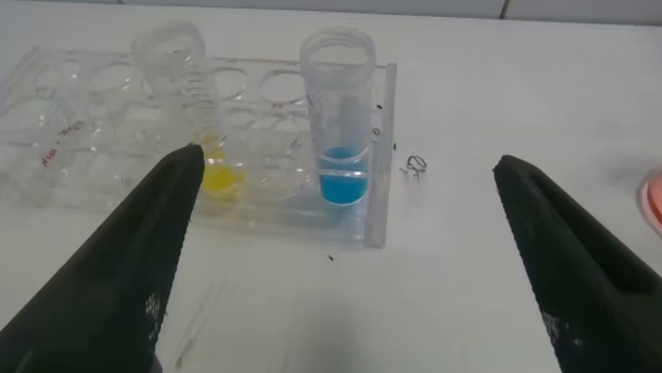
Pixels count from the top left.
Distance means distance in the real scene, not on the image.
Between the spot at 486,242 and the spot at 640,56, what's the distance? about 24.9 cm
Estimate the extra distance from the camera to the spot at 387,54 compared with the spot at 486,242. about 11.4 cm
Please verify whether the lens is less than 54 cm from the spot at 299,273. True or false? true
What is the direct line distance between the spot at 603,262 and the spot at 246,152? about 17.9 cm
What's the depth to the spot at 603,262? about 8.3 cm
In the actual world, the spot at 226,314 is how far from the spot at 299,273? about 4.7 cm
